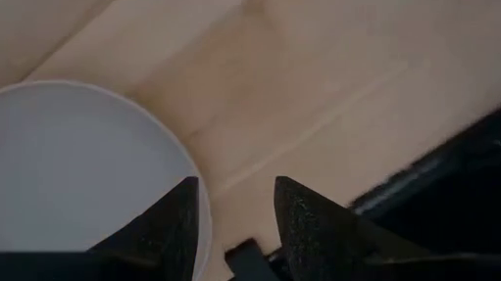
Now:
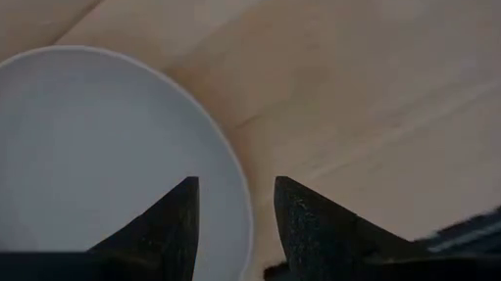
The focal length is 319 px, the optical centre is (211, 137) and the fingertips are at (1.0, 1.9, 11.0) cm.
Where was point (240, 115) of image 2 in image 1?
[191, 125]
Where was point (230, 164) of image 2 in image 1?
[187, 166]
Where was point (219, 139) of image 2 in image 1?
[175, 146]
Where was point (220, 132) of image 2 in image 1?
[176, 140]
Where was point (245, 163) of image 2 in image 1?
[199, 163]
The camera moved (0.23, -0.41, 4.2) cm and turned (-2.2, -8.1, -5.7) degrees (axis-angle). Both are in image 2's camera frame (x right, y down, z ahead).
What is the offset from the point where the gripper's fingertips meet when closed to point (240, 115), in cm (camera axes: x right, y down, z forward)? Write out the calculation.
Match in image 1: (191, 125)
Lens distortion: small
Without the rotation = (191, 125) rotated by (2.2, 8.1, 5.7) degrees = (238, 113)
Parallax in x = 238 - 240 = -2 px, too small to triangulate
Depth by eye ≈ 18.0 cm
Right of the camera = (x - centre x) × depth / focal length = (240 - 211) × 18.0 / 319 = 1.6 cm
Down from the camera = (y - centre y) × depth / focal length = (115 - 137) × 18.0 / 319 = -1.2 cm
From the fingertips = (right, down, depth) - fingertips = (1.6, -1.2, 18.0) - (1.0, 1.9, 11.0) = (0.6, -3.1, 7.0) cm
Is that point where the fingertips would close? no
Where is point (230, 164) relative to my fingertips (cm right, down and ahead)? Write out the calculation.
Match in image 1: (187, 166)
Lens distortion: small
Without the rotation = (187, 166) rotated by (2.2, 8.1, 5.7) degrees = (230, 153)
Parallax in y = 153 - 164 = -11 px
Pixels from centre = 153 - 137 = 16 px
Depth = (focal length × move down - pixels from centre × move ahead) / parallax = (319 × (-0.41) - 16 × 4.2) / (-11) = (-130.79 - 67.2) / (-11) = -197.99 / (-11) = 18.0 cm
Right of the camera = (x - centre x) × depth / focal length = (230 - 211) × 18.0 / 319 = 1.1 cm
Down from the camera = (y - centre y) × depth / focal length = (164 - 137) × 18.0 / 319 = 1.5 cm
From the fingertips = (right, down, depth) - fingertips = (1.1, 1.5, 18.0) - (1.0, 1.9, 11.0) = (0.1, -0.4, 7.0) cm
Is that point where the fingertips would close? no
